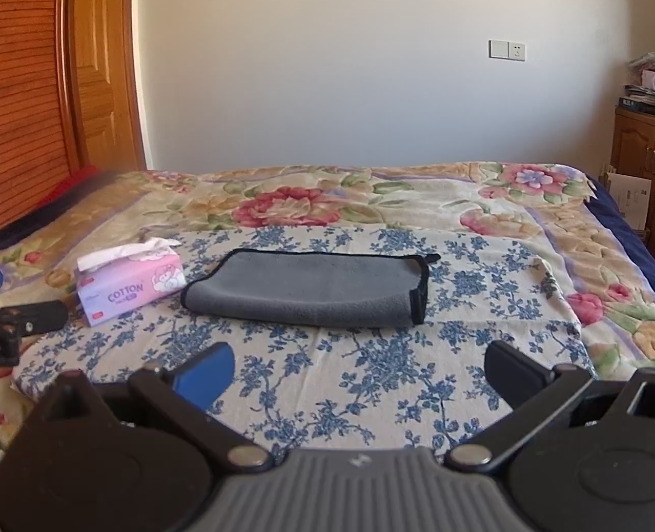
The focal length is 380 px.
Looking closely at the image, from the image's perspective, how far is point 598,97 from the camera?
133.7 cm

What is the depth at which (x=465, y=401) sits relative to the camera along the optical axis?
307mm

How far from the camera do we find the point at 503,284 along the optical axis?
0.478m

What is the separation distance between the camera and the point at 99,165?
5.385 ft

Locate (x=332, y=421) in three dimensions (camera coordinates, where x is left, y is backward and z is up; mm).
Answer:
(-3, -306, -133)

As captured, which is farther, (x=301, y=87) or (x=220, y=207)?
(x=301, y=87)

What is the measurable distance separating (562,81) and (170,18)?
202.9cm

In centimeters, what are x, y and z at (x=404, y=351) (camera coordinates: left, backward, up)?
(-7.8, -37.9, -8.9)

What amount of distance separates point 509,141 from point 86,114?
2058 mm

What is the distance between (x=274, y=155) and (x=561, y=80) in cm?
147.9

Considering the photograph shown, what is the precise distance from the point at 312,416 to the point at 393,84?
1.629 metres

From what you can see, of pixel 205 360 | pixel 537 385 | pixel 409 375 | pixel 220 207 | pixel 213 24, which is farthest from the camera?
pixel 213 24

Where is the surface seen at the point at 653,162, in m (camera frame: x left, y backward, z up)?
(-1.307, -1.066, 0.415)

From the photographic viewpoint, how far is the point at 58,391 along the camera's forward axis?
71 millimetres

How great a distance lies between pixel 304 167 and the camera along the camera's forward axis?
1.075m

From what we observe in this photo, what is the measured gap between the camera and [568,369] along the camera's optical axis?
0.079m

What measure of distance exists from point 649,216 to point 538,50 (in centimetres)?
89.1

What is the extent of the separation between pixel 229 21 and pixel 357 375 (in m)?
1.883

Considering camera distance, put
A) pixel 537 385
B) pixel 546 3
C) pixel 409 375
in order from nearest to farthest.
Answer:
pixel 537 385 < pixel 409 375 < pixel 546 3

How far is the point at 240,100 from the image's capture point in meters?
1.779

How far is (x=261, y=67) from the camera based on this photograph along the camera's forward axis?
1671mm

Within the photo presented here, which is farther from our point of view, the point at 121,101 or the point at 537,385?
the point at 121,101
